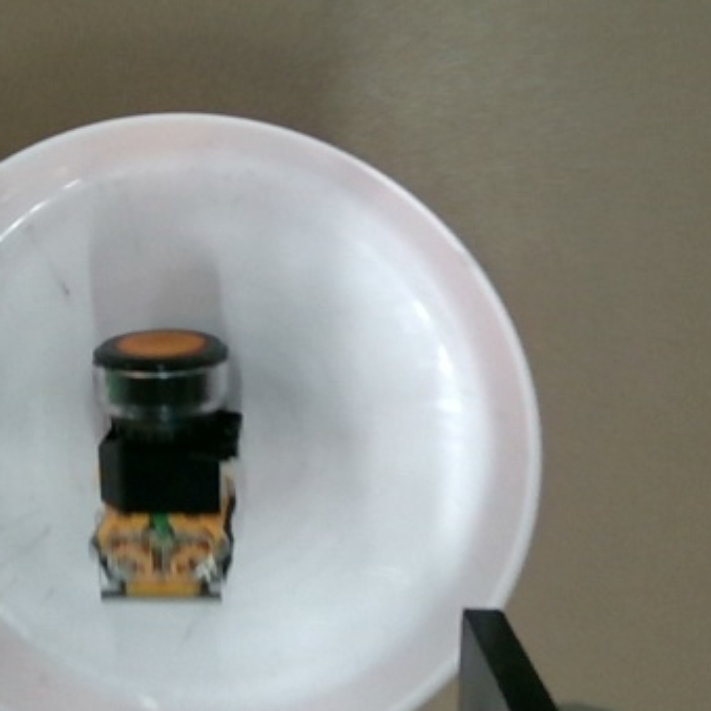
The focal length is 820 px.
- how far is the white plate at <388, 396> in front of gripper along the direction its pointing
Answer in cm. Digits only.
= 6.8
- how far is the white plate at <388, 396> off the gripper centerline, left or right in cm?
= right 4.1
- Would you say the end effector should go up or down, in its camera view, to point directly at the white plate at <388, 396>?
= up
